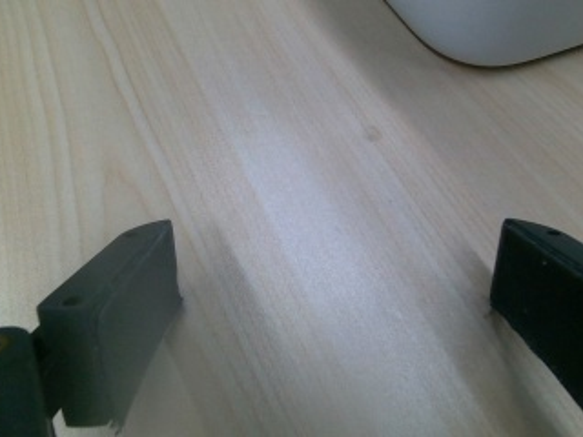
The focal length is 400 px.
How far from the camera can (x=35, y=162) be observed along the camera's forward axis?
0.413 feet

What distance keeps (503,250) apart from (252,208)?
0.065 meters

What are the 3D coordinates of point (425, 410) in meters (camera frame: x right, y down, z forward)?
(0.030, 0.043, 0.087)

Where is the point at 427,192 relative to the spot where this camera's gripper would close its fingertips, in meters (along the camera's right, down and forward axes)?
(0.028, -0.014, 0.002)

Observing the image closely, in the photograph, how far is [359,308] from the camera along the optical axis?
9.9cm

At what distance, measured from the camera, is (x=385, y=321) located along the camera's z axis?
9.7cm

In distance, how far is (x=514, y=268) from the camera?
78 mm

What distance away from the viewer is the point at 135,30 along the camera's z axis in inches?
6.11

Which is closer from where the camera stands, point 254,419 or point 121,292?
point 121,292

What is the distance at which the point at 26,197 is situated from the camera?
0.392 ft

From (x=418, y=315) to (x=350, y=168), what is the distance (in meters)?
0.047

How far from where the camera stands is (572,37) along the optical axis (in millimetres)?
128

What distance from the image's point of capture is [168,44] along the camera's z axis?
150 millimetres

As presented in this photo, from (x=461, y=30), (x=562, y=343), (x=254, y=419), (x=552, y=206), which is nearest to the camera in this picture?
(x=562, y=343)

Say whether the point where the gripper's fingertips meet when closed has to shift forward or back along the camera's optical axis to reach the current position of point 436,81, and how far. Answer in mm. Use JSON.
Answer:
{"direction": "forward", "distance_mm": 24}

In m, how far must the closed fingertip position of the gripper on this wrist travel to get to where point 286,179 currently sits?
0.023

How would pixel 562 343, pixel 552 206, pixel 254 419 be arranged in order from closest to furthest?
pixel 562 343
pixel 254 419
pixel 552 206

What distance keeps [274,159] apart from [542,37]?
93 millimetres

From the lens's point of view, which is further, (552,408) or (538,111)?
(538,111)

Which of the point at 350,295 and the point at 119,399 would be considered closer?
the point at 119,399

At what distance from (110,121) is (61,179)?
0.025 m

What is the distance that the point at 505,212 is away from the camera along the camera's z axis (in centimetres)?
11.0

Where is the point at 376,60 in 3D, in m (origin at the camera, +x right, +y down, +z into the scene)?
(0.031, -0.057, 0.142)

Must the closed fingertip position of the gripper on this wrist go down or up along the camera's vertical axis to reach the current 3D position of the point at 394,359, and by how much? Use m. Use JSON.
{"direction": "down", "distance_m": 0.027}

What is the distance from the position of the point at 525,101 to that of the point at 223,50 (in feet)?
0.354

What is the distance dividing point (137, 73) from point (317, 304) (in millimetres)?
106

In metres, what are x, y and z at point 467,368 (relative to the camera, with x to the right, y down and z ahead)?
(0.041, 0.035, 0.091)
